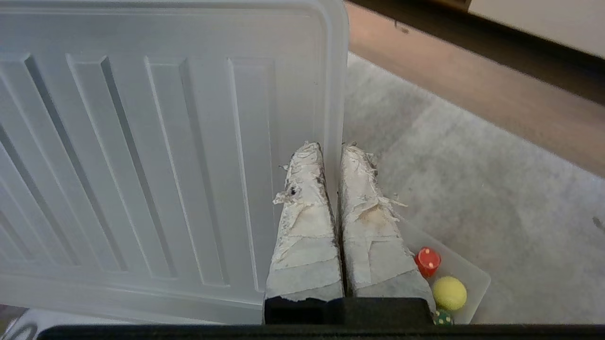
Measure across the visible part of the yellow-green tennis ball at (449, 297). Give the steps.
Actual size ≈ 6.6 cm
Endpoints: (449, 276), (449, 310)
Size in the image = 310 - 276 = 34 px
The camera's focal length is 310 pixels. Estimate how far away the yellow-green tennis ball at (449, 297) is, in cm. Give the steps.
Depth = focal length * actual size / size in the image = 310 * 6.6 / 34 = 60.2 cm
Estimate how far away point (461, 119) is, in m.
0.968
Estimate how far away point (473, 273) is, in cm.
70.1
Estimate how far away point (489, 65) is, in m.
1.119
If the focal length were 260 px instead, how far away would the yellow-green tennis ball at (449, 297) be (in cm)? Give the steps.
Depth = focal length * actual size / size in the image = 260 * 6.6 / 34 = 50.5 cm
